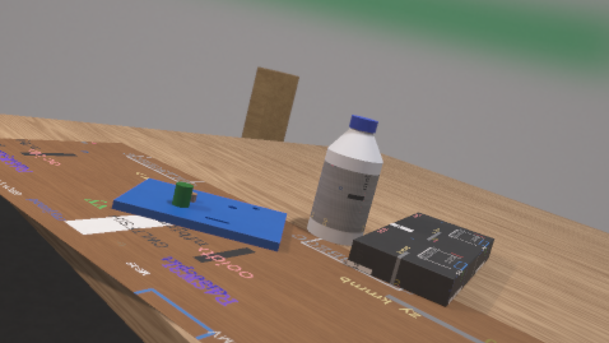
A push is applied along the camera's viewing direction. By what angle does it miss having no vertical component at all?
10 deg
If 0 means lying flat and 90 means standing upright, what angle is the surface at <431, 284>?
90 deg
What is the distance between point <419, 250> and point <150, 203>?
270 millimetres
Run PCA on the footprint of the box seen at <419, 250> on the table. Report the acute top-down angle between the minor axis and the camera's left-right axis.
26 deg
